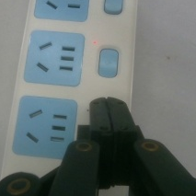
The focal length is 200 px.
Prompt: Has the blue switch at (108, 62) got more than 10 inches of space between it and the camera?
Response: no

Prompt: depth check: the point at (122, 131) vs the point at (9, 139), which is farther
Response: the point at (9, 139)

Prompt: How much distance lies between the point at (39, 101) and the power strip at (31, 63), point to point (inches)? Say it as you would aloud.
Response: one inch

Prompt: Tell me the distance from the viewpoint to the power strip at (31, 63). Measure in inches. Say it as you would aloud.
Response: five inches

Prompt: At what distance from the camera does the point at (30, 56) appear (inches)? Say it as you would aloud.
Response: five inches

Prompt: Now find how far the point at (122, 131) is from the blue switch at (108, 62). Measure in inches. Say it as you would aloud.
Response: two inches

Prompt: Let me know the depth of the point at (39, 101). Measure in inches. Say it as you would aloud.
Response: five inches

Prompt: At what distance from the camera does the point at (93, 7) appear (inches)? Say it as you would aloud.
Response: five inches

